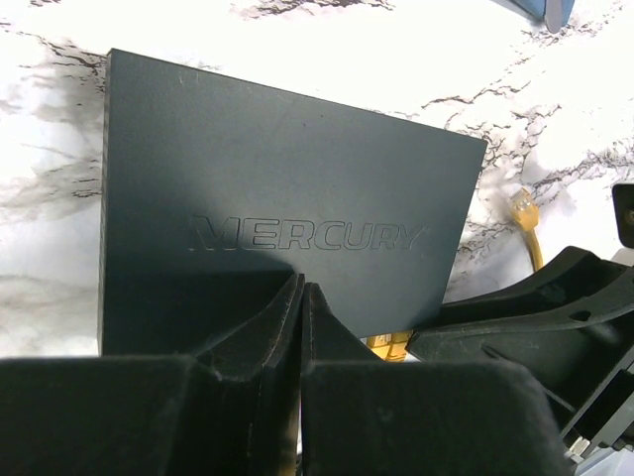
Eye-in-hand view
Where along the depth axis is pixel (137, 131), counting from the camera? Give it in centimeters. 10.7 cm
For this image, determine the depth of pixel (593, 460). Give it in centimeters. 54.4 cm
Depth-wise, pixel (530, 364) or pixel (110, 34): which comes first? pixel (110, 34)
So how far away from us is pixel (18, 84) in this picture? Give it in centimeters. 11.0 cm
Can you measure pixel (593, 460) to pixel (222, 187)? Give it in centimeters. 67.8 cm
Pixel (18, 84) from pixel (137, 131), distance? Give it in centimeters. 3.9 cm
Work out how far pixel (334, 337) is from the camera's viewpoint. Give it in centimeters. 8.9 cm
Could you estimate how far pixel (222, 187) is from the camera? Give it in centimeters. 12.4 cm
